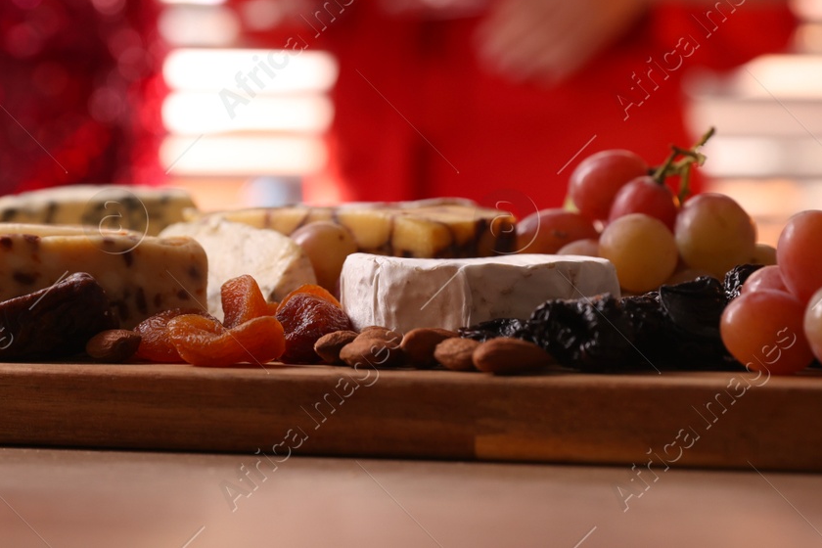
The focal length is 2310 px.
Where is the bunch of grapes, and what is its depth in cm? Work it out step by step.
Position in the image: (647, 219)
Endpoints: (525, 219), (772, 248)
Size in the image = √((772 − 525)² + (248 − 219)²) = 249 px
Physical size ≈ 7.9 cm
Distance = focal length × physical size / size in the image = 2310 × 7.9 / 249 = 73.3 cm
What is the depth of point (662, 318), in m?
0.648
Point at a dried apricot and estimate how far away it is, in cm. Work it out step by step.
Position in the image: (227, 341)
Endpoints: (170, 337), (284, 342)
Size in the image = √((284 − 170)² + (342 − 337)²) = 114 px
Physical size ≈ 3.2 cm
Distance = focal length × physical size / size in the image = 2310 × 3.2 / 114 = 64.8 cm
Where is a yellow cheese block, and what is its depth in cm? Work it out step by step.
Position in the image: (399, 226)
Endpoints: (208, 216), (512, 235)
Size in the image = √((512 − 208)² + (235 − 216)²) = 305 px
Physical size ≈ 10.0 cm
Distance = focal length × physical size / size in the image = 2310 × 10.0 / 305 = 75.7 cm
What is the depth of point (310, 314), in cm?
68.4
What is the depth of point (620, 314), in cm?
63.6
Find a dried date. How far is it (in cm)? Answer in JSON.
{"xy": [41, 321], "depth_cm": 66.7}
